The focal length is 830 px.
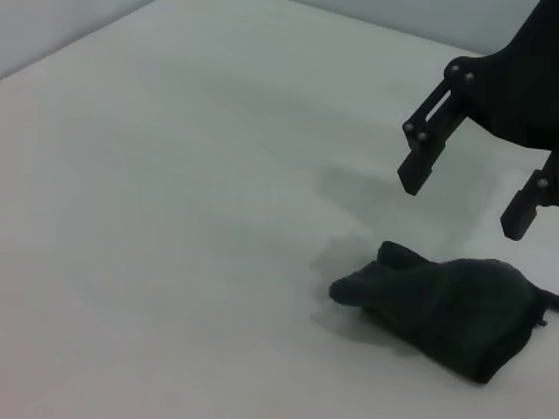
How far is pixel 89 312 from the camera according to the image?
447 millimetres

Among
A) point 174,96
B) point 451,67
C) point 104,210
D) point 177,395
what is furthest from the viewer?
point 174,96

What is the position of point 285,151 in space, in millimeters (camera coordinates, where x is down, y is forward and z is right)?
(-45, 636, 5)

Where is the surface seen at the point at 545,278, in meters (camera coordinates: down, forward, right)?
(0.046, 0.559, 0.177)

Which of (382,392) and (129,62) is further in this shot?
(129,62)

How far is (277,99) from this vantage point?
709 mm

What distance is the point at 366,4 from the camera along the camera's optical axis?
895mm

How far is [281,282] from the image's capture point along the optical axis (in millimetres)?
501

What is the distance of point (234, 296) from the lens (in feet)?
1.579

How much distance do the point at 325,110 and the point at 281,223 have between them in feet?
0.613

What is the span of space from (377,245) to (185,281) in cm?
13.8

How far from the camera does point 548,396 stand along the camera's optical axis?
0.463m

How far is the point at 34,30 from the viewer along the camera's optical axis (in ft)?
2.169

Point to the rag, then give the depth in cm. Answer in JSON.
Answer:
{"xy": [444, 311], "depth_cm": 47.0}

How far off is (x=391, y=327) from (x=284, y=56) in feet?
1.240

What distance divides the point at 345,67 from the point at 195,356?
432 mm

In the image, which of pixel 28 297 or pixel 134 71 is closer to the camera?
pixel 28 297

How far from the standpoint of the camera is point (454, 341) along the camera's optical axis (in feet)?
1.526
